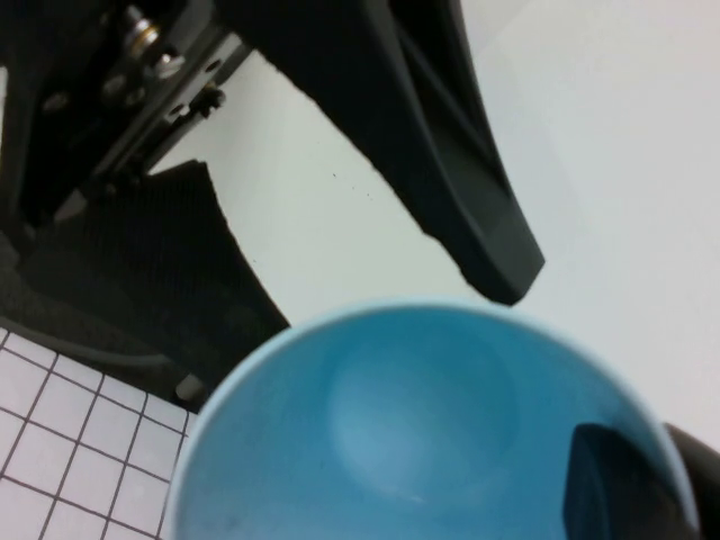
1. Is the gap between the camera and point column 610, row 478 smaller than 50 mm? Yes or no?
no
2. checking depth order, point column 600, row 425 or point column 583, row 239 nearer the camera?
point column 600, row 425
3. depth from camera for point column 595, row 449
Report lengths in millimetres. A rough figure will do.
101
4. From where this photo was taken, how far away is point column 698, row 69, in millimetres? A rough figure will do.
549
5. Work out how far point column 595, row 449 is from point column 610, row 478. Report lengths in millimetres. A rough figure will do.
10
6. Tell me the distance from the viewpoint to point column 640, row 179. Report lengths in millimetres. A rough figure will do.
557
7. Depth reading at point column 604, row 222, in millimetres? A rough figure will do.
563
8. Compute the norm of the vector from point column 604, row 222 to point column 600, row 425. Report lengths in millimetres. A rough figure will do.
489
